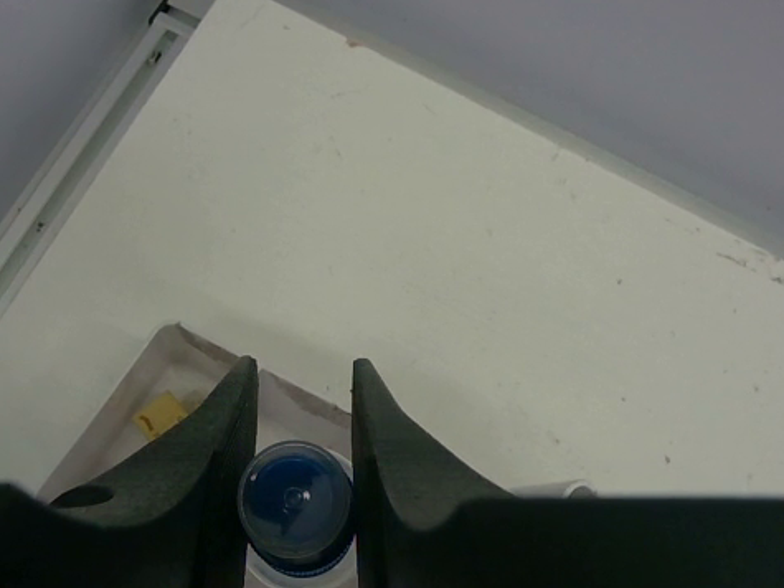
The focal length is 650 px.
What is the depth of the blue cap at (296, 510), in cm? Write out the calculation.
Actual span ≈ 2.1 cm
Endpoints: (296, 441), (296, 575)
Apparent span = 575 - 441 = 134 px
Depth = focal length × actual span / apparent span = 650 × 2.1 / 134 = 10.2 cm
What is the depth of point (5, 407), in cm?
32.1
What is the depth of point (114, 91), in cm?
40.3
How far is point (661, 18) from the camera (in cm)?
35.0
